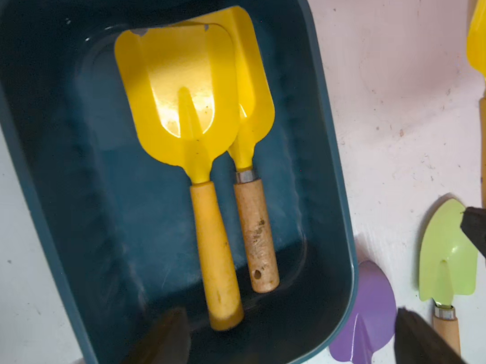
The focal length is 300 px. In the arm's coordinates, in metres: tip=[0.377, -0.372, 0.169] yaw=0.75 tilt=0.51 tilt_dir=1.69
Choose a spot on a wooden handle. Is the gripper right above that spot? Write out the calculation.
Wooden handle: pixel (249, 191)
Going straight down, the gripper lands at: (228, 215)
Offset right in the picture ≈ 0.013 m
Offset up in the picture ≈ 0.020 m
Picture right, in the arm's axes = (cos(yaw), sin(yaw)) = (cos(0.75), sin(0.75)) = (0.732, 0.682)
Picture up, in the arm's axes = (-sin(yaw), cos(yaw)) = (-0.682, 0.732)
Move = offset right * picture right + offset up * picture up = 0.013 * (0.732, 0.682) + 0.020 * (-0.682, 0.732) = (-0.004, 0.024) m
Target = tip + move = (0.377, -0.372) + (-0.004, 0.024) = (0.373, -0.348) m
Length of the move = sqrt((-0.004)^2 + 0.024^2) = 0.024 m
Lined up (within 0.02 m)? 0.024 >= 0.02, so no
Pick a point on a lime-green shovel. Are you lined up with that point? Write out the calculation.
Lime-green shovel: pixel (447, 251)
Going straight down, the gripper lands at: (228, 215)
Offset right in the picture ≈ 0.218 m
Offset up in the picture ≈ -0.052 m
Picture right, in the arm's axes = (cos(yaw), sin(yaw)) = (cos(0.75), sin(0.75)) = (0.732, 0.682)
Picture up, in the arm's axes = (-sin(yaw), cos(yaw)) = (-0.682, 0.732)
Move = offset right * picture right + offset up * picture up = 0.218 * (0.732, 0.682) + (-0.052) * (-0.682, 0.732) = (0.195, 0.111) m
Target = tip + move = (0.377, -0.372) + (0.195, 0.111) = (0.572, -0.261) m
Length of the move = sqrt(0.195^2 + 0.111^2) = 0.224 m
Lined up (within 0.02 m)? 0.224 >= 0.02, so no
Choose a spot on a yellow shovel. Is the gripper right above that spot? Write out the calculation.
Yellow shovel: pixel (177, 68)
Going straight down, the gripper lands at: (228, 215)
Offset right in the picture ≈ -0.033 m
Offset up in the picture ≈ 0.098 m
Picture right, in the arm's axes = (cos(yaw), sin(yaw)) = (cos(0.75), sin(0.75)) = (0.732, 0.682)
Picture up, in the arm's axes = (-sin(yaw), cos(yaw)) = (-0.682, 0.732)
Move = offset right * picture right + offset up * picture up = -0.033 * (0.732, 0.682) + 0.098 * (-0.682, 0.732) = (-0.091, 0.049) m
Target = tip + move = (0.377, -0.372) + (-0.091, 0.049) = (0.286, -0.323) m
Length of the move = sqrt((-0.091)^2 + 0.049^2) = 0.103 m
Lined up (within 0.02 m)? 0.103 >= 0.02, so no
